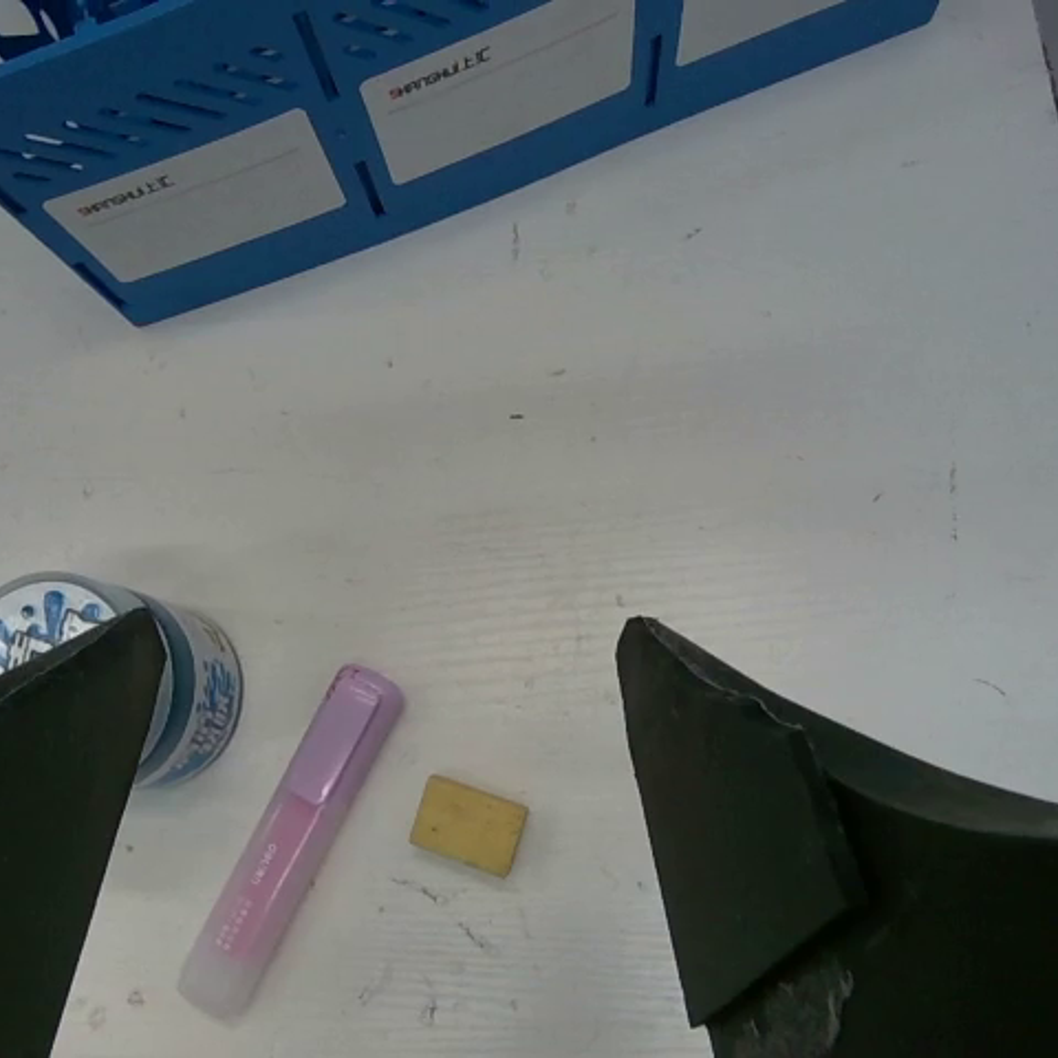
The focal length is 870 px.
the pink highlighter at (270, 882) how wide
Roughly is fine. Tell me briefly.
The breadth of the pink highlighter at (270, 882) is about 1in.

